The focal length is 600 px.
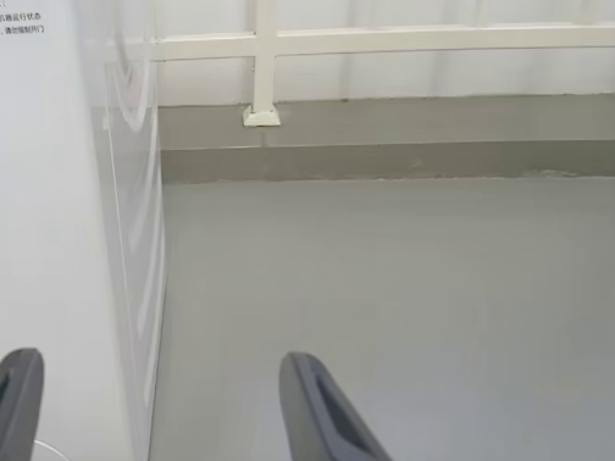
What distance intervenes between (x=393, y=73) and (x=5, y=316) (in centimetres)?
110.3

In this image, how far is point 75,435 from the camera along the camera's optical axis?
444 mm

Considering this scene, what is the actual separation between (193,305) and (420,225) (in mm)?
424

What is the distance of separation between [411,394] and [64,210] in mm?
493

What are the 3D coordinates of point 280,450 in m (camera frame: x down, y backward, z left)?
(0.226, -0.622, 0.026)

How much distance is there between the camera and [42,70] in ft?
0.981

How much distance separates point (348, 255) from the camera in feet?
3.174

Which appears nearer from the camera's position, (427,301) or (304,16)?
(427,301)

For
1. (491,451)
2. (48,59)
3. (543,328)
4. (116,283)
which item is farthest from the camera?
(543,328)

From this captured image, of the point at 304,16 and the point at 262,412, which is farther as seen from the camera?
the point at 304,16

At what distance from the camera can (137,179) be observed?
0.495m

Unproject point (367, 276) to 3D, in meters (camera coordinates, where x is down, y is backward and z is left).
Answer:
(0.068, -0.921, -0.083)

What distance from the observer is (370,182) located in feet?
3.913

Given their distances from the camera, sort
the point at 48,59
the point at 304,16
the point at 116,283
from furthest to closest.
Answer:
1. the point at 304,16
2. the point at 116,283
3. the point at 48,59

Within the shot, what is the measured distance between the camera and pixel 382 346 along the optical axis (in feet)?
2.565

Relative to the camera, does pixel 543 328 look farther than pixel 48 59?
Yes

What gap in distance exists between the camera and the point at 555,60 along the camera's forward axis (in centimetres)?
137.6

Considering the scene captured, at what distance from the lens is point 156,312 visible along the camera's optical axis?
2.258 ft

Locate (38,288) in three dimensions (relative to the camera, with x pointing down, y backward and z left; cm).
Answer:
(3.8, -36.8, 17.3)

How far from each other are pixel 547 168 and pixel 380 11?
416 mm

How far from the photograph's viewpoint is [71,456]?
1.499ft

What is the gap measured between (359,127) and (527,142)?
0.948 ft

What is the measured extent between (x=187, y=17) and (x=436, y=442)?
86.6cm
